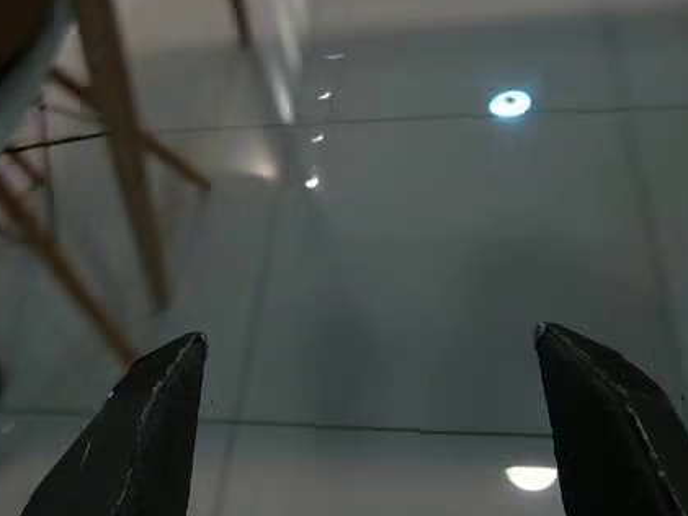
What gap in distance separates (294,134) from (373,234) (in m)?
0.242

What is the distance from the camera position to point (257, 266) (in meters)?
0.909

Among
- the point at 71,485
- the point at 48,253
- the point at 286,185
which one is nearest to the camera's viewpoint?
the point at 71,485

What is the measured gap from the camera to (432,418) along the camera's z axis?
772 millimetres

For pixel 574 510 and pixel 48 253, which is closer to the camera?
pixel 574 510

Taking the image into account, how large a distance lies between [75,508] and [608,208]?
2.965 ft

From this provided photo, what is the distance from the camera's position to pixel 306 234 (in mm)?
928

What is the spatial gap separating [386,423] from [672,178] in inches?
19.85

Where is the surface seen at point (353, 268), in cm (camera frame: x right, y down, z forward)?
(1.2, 1.5, 88.5)

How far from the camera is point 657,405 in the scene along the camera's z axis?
0.270 feet

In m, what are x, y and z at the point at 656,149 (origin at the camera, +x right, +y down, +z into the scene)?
(0.426, -0.148, 0.929)

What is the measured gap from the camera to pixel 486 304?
833 mm

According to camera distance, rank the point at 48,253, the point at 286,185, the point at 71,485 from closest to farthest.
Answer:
the point at 71,485 → the point at 48,253 → the point at 286,185

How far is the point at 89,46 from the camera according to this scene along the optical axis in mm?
674

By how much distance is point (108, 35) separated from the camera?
0.682 m

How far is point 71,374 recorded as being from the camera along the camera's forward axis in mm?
844

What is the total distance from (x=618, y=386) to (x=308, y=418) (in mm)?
725

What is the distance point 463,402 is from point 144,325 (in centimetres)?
42.4

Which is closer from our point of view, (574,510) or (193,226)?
(574,510)

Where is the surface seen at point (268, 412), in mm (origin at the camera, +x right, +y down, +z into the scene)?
(-91, 186, 796)

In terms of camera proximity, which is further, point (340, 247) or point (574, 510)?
point (340, 247)

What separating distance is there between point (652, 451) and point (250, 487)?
2.394ft

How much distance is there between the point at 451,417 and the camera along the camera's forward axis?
0.770 metres
